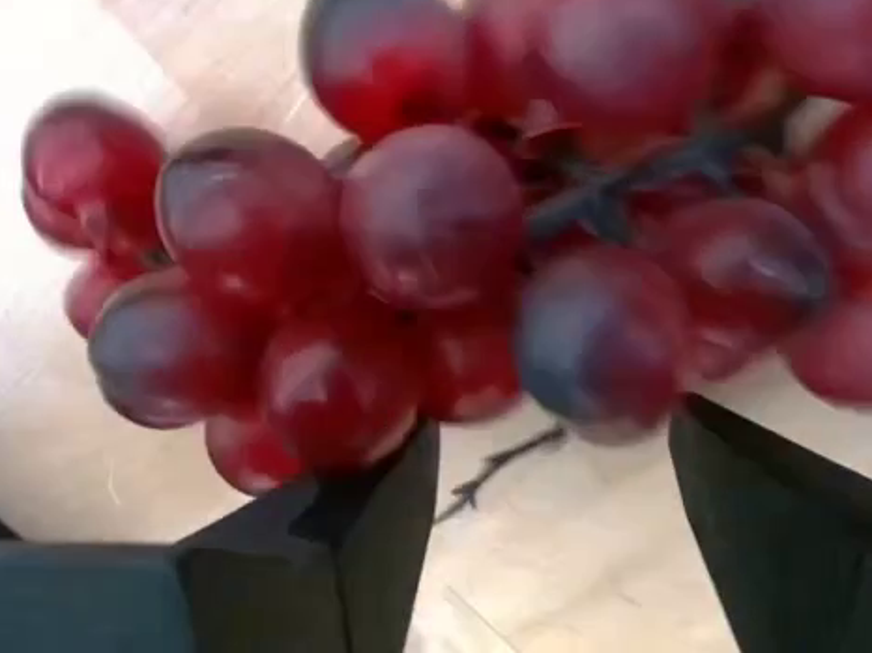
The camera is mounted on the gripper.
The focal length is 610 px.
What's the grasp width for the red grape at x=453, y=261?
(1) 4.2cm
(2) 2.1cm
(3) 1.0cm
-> 2
